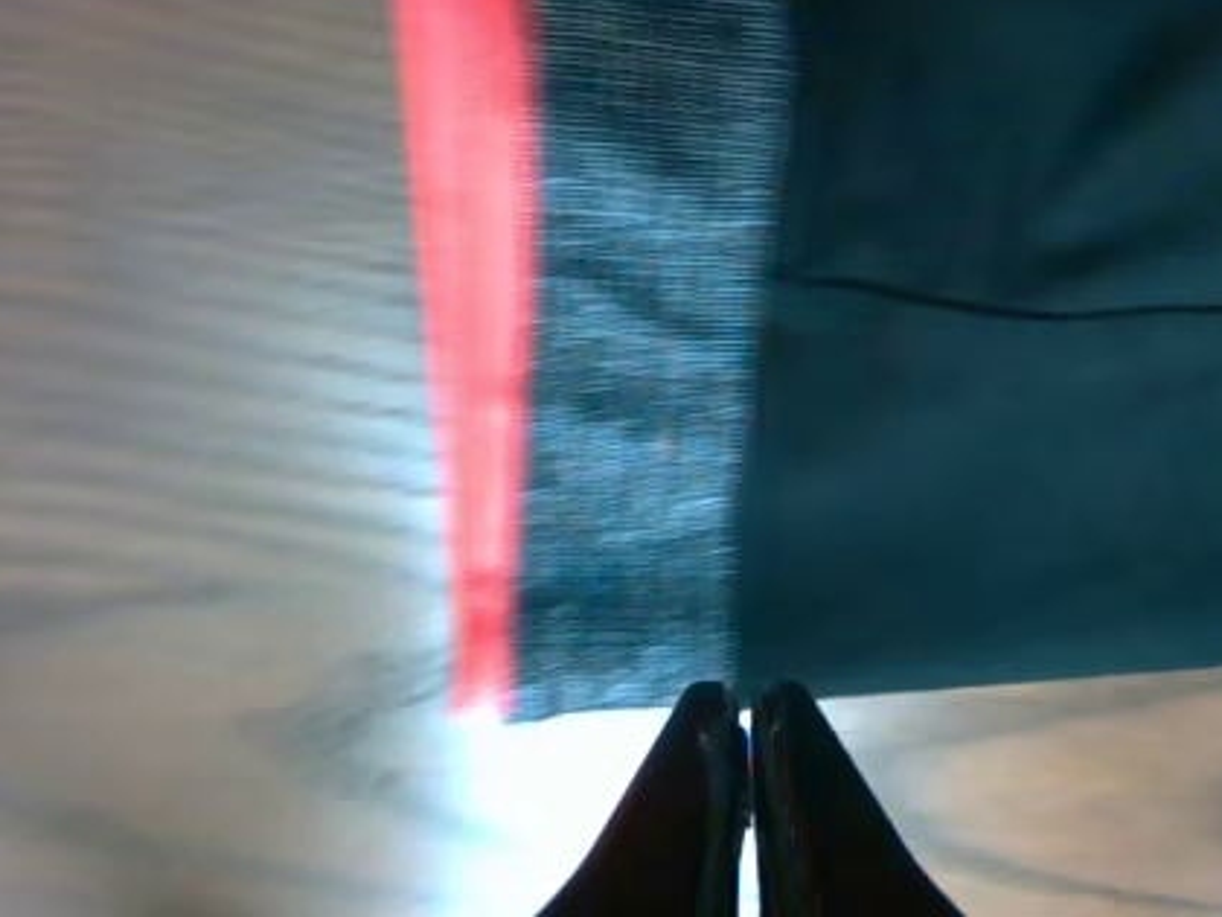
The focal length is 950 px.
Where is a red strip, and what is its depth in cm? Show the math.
Location: (481, 318)
Edge pixels: (423, 292), (530, 285)
Span in pixels = sqrt((530 - 423)^2 + (292 - 285)^2) = 107 px
Physical span ≈ 1.7 cm
Depth = focal length * physical span / span in pixels = 950 * 1.7 / 107 = 15.1 cm
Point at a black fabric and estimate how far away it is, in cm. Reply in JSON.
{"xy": [1217, 391], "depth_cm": 17.9}
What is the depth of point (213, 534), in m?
0.164
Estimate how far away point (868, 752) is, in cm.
20.3
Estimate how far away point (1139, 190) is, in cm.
16.2
